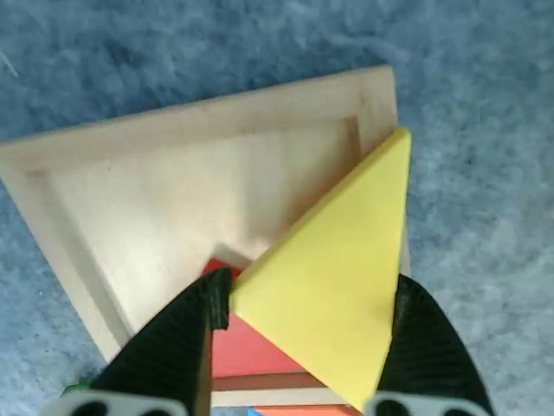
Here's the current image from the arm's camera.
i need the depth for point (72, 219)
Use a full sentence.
In this image, the depth of point (72, 219) is roughly 13 cm.
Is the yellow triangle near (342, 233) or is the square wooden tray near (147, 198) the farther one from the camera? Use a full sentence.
In this photo, of the yellow triangle near (342, 233) and the square wooden tray near (147, 198), the more distant one is the square wooden tray.
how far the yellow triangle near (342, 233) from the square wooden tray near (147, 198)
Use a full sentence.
The straight-line distance between the yellow triangle near (342, 233) and the square wooden tray near (147, 198) is 7 cm.
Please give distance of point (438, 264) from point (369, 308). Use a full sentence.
The distance separating point (438, 264) and point (369, 308) is roughly 3 cm.
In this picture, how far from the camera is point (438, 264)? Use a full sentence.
The depth of point (438, 264) is 13 cm.
